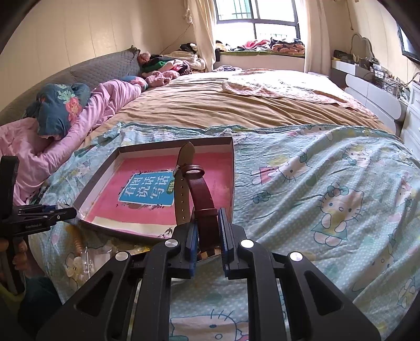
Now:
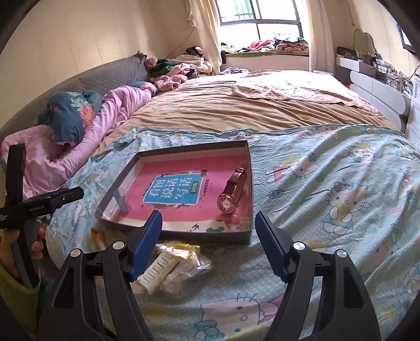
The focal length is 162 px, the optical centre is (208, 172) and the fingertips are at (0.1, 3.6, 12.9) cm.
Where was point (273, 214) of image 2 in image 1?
[257, 221]
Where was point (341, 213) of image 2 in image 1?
[335, 221]
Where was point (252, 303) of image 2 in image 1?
[228, 321]
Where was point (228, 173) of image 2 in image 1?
[209, 172]
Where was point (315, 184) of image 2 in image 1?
[305, 188]
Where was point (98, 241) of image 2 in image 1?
[75, 241]
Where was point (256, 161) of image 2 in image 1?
[241, 160]
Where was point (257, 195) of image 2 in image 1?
[240, 198]
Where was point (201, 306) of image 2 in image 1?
[171, 321]
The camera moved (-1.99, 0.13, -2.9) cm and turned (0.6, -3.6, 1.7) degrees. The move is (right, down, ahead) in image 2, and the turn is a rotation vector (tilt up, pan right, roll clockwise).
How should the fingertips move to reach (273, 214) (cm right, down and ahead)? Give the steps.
Match in image 1: (257, 221)
Lens distortion: small
Without the rotation = (257, 221) rotated by (-0.6, 3.6, -1.7) degrees = (270, 222)
Parallax in y = 222 - 214 = 8 px, too small to triangulate
Estimated depth ≈ 23.8 cm
Right of the camera ≈ 10.4 cm
Down from the camera ≈ 6.7 cm
Offset = (right, down, depth) - fingertips = (10.4, 6.7, 23.8) - (0.1, 3.6, 12.9) = (10.3, 3.1, 10.9) cm
Would the fingertips close on that exact spot? no
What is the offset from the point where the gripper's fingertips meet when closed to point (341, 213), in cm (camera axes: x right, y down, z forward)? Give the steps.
Match in image 1: (335, 221)
Lens distortion: too large to triangulate
Estimated depth ≈ 19.2 cm
Right of the camera ≈ 22.0 cm
Down from the camera ≈ 6.7 cm
Offset = (right, down, depth) - fingertips = (22.0, 6.7, 19.2) - (0.1, 3.6, 12.9) = (21.9, 3.1, 6.3) cm
Would the fingertips close on that exact spot? no
